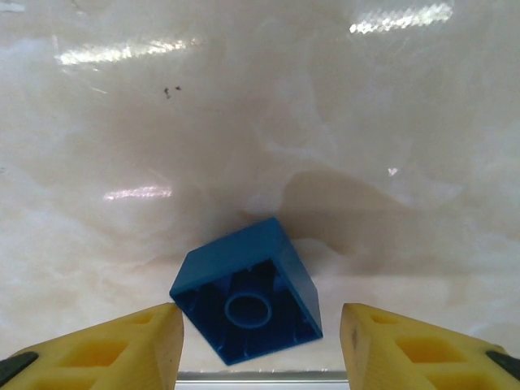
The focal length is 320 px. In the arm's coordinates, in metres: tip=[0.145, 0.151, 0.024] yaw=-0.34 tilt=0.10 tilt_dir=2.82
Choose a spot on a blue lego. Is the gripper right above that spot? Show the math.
Blue lego: pixel (248, 303)
Going straight down, the gripper lands at: (262, 319)
Gap right in the image ≈ -0.004 m
Gap up in the image ≈ 0.006 m
Image right, in the arm's axes = (cos(yaw), sin(yaw)) = (cos(-0.34), sin(-0.34)) = (0.943, -0.333)
Image up, in the arm's axes = (-sin(yaw), cos(yaw)) = (0.333, 0.943)
Move = gap right × image right + gap up × image up = -0.004 × (0.943, -0.333) + 0.006 × (0.333, 0.943) = (-0.002, 0.007) m
Target = tip + move = (0.145, 0.151) + (-0.002, 0.007) = (0.143, 0.158) m
Distance to move = √((-0.002)² + 0.007²) = 0.007 m
Lined up (within 0.02 m)? 0.007 < 0.02, so yes
